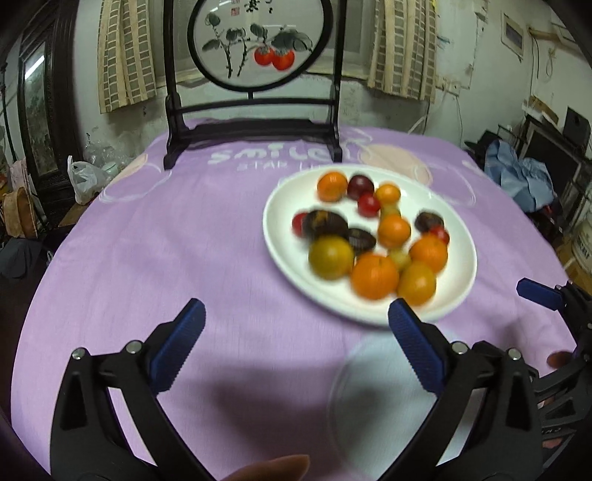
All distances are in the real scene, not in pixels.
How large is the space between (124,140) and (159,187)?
1029 mm

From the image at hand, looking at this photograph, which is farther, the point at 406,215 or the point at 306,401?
the point at 406,215

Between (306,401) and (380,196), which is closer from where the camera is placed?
(306,401)

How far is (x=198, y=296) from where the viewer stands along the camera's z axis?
7.72 inches

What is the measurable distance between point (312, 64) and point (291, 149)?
177 millimetres

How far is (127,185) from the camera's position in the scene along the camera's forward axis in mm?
326

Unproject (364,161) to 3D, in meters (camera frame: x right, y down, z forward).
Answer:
(0.134, -0.144, 0.416)

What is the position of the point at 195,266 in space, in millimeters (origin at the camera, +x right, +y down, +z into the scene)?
(-105, 34, 221)

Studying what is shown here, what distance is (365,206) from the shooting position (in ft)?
0.902

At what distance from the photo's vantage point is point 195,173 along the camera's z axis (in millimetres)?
357

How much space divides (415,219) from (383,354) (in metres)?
0.185

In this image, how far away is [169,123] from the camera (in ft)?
1.236

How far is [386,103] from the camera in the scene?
0.927 meters

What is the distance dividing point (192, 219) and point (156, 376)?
9.61 inches

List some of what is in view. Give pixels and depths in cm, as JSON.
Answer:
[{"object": "purple cloth", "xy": [148, 259], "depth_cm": 22.0}, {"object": "plate", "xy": [281, 237], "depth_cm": 23.8}, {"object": "screen", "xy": [255, 74], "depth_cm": 35.1}]

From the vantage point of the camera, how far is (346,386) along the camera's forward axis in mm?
145

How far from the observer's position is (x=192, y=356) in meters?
0.154

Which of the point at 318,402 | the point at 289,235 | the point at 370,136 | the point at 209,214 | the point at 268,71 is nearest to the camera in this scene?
the point at 318,402
